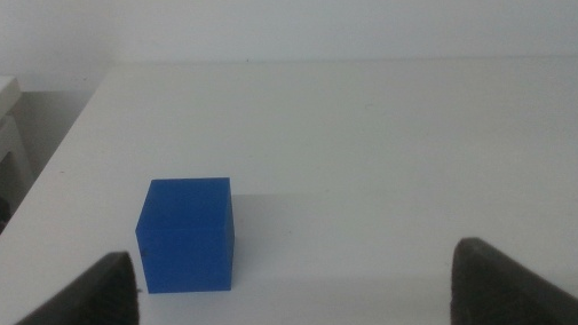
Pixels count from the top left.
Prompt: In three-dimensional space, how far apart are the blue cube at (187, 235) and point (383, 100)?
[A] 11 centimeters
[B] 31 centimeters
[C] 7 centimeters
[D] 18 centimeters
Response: B

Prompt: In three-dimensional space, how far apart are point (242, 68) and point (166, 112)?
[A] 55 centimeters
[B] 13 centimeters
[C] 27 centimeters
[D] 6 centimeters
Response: B

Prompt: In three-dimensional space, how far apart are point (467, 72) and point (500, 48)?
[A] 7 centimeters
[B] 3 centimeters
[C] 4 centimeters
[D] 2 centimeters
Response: A

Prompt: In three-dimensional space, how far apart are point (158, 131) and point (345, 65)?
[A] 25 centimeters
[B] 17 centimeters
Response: A

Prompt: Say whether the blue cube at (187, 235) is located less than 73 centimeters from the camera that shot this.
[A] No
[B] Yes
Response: B

